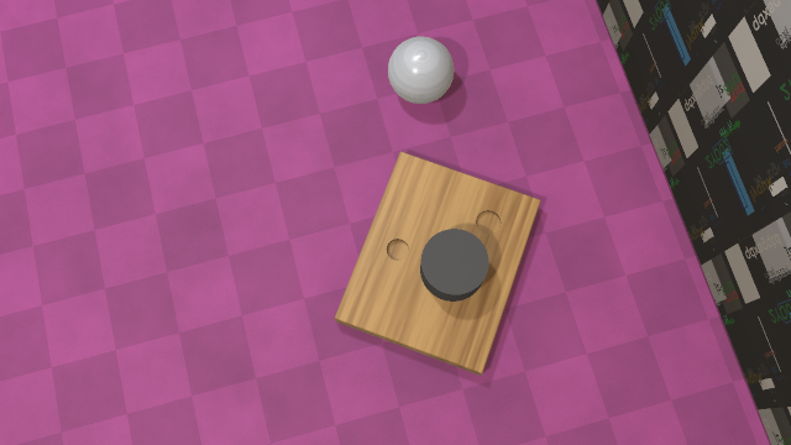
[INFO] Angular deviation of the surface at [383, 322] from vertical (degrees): 90
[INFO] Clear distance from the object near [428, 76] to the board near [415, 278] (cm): 3
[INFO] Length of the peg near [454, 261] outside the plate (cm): 2
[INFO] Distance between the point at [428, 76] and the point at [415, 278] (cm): 12
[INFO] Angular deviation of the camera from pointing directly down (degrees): 16
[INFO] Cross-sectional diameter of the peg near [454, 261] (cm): 4
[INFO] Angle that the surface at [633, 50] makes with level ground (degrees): 90
